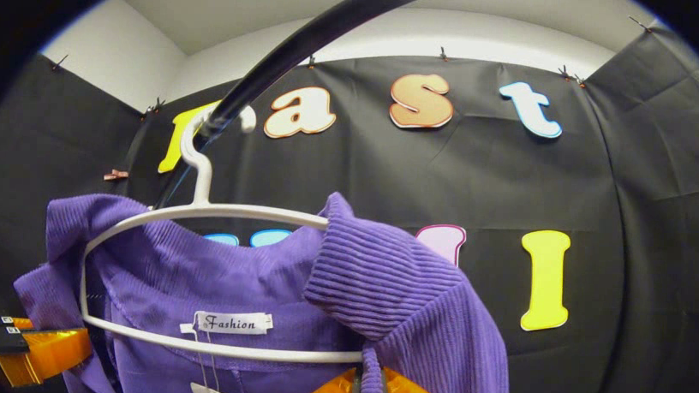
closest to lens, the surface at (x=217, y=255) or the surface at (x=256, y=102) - the surface at (x=217, y=255)
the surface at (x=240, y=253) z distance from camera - 19.5 cm
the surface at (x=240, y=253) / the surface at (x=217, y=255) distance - 1.9 cm
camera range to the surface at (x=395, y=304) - 11.8 cm
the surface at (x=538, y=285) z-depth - 53.7 cm
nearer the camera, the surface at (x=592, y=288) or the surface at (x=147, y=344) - the surface at (x=147, y=344)
